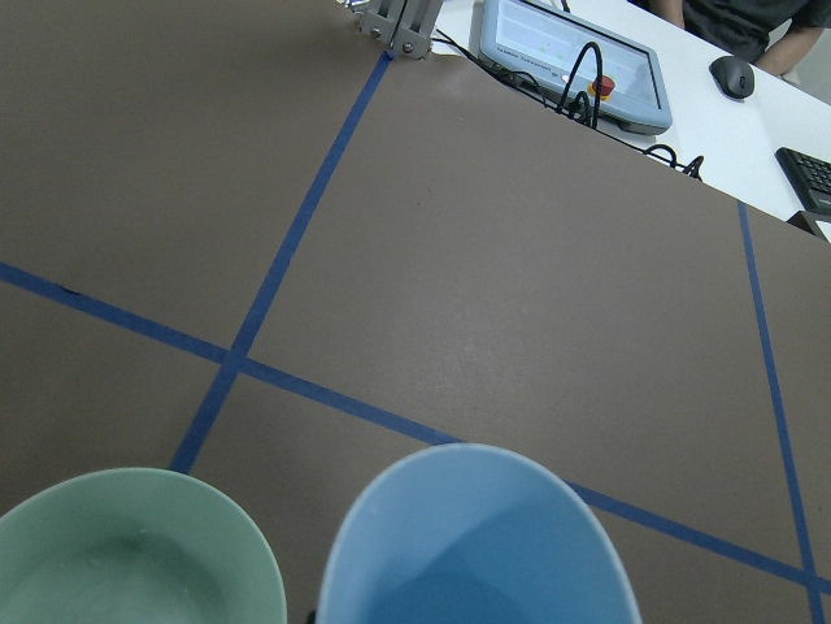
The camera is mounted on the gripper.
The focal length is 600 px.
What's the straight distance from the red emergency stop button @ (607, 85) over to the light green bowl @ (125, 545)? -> about 78.3 centimetres
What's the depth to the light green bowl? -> about 26.0 centimetres
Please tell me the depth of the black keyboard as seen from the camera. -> about 93.6 centimetres
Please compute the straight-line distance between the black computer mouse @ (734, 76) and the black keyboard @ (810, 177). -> about 24.7 centimetres
